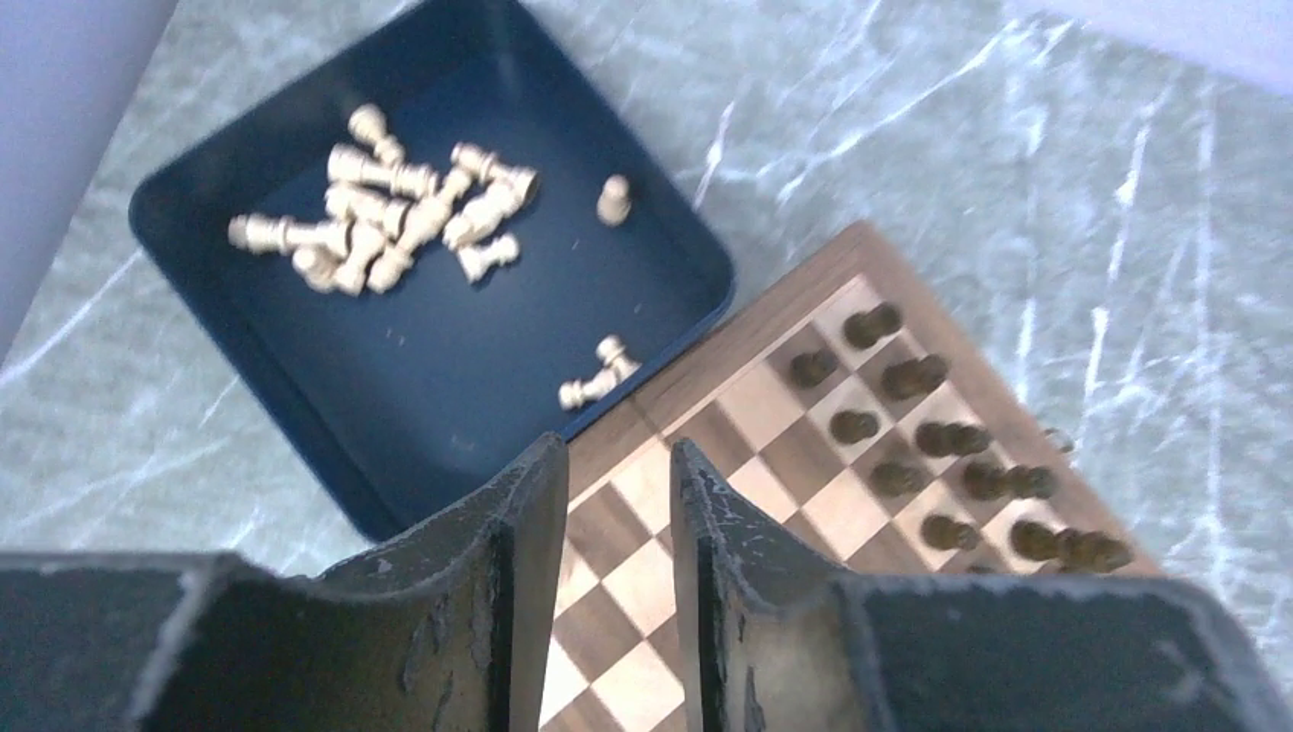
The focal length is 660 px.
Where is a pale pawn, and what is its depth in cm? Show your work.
Position in the image: (478, 258)
Edge pixels: (463, 267), (517, 241)
Span in pixels = sqrt((517 - 463)^2 + (267 - 241)^2) = 60 px
Real span: about 2.8 cm
Distance = focal length * real span / span in pixels = 660 * 2.8 / 60 = 30.8 cm
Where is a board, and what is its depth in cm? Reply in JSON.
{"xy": [725, 400], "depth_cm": 29.5}
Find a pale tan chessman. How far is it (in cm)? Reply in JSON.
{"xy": [612, 202], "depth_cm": 30.8}
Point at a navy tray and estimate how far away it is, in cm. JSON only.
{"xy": [406, 380], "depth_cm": 30.7}
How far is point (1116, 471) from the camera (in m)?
0.333
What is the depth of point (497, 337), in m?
0.313
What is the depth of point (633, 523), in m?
0.284
